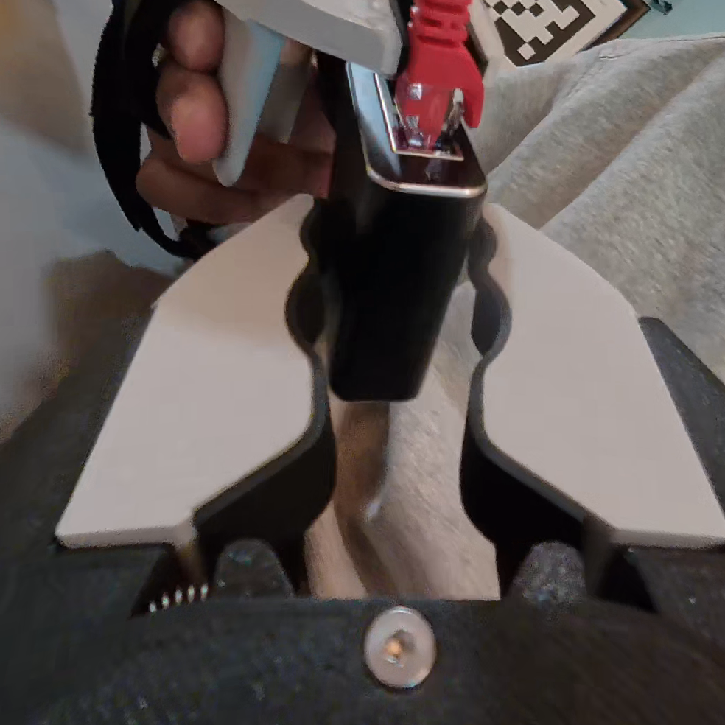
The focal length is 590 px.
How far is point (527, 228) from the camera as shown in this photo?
107mm

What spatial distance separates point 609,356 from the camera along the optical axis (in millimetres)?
83

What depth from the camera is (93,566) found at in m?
0.068

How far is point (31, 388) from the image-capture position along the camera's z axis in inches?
6.04

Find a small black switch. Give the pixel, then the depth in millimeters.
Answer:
(391, 301), 110 millimeters

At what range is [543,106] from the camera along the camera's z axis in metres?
0.352

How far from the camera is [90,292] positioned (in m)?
0.191

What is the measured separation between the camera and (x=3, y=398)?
0.478 feet

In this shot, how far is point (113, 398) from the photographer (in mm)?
83
